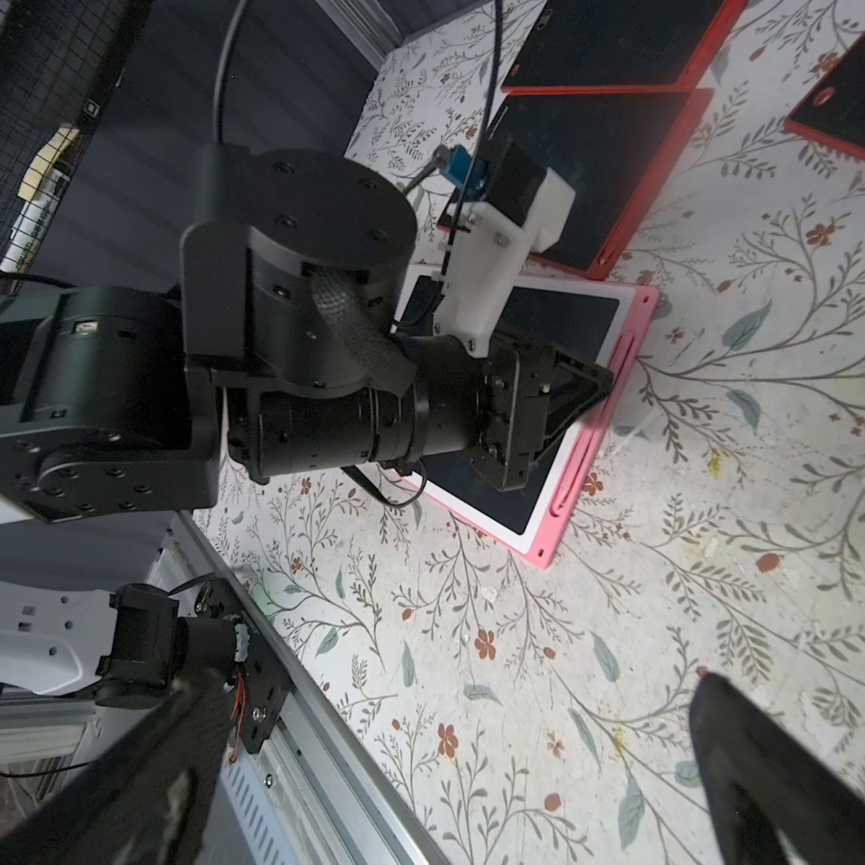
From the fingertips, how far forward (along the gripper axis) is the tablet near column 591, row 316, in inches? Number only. 10.9
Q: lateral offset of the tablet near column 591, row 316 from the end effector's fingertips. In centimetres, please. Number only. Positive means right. 8.9
